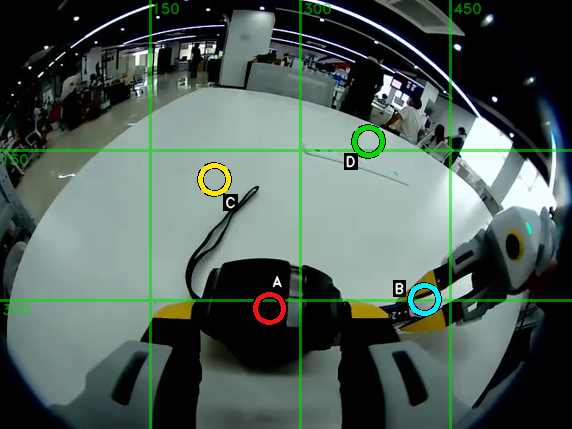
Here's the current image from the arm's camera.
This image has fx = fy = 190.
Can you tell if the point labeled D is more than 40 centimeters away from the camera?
Yep.
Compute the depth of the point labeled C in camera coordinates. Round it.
26 centimeters.
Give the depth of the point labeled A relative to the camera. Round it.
8 centimeters.
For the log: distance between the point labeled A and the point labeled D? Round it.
68 centimeters.
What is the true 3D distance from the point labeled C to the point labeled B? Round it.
36 centimeters.
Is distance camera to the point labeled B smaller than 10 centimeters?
Nope.
